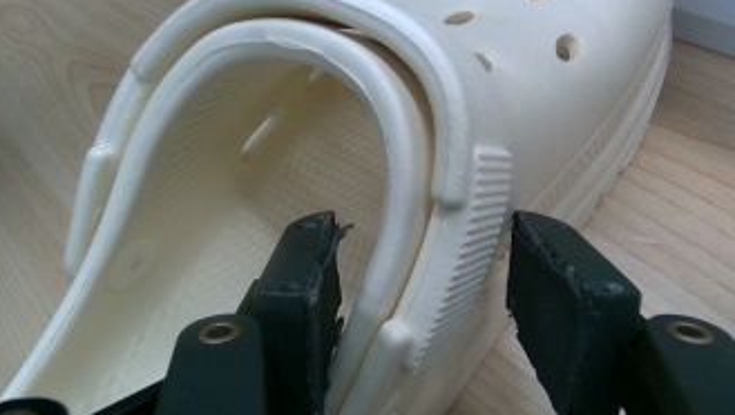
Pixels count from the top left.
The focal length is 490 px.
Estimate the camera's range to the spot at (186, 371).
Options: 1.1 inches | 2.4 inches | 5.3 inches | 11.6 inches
2.4 inches
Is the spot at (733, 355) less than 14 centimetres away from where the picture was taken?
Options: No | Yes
Yes
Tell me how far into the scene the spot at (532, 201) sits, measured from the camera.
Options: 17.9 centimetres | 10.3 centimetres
10.3 centimetres
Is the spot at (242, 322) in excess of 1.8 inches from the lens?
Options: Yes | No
Yes
